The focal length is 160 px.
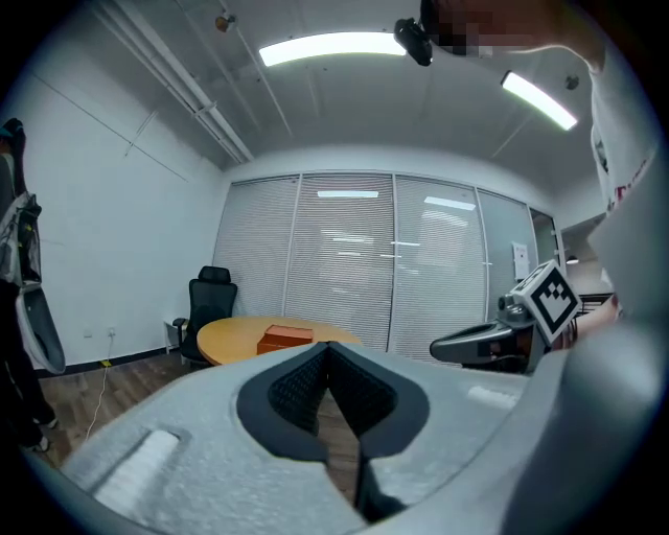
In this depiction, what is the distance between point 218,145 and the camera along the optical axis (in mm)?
1778

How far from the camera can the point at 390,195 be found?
1.593 metres

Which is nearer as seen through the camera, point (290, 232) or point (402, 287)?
point (402, 287)

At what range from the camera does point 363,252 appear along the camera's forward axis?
1.551 meters

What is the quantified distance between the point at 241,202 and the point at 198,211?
2.029 feet

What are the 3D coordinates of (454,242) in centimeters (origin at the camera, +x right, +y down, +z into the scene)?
(128.7, -24.3, 143.5)

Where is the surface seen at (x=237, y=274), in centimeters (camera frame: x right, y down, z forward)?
(-113.8, 10.3, 171.0)

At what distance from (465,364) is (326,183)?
6.308 ft

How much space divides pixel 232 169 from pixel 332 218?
72.67 inches

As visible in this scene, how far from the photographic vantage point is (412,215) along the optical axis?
153.4cm

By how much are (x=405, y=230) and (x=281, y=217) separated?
1.362m

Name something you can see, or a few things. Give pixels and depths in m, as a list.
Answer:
- box [284, 336]: 0.724 m

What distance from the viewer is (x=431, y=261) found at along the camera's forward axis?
1447 mm

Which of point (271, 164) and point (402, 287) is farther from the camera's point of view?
point (271, 164)

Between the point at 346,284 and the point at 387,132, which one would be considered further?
the point at 387,132

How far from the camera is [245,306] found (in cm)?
164.4

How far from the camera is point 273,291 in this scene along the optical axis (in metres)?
1.619

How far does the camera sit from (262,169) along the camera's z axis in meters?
1.860
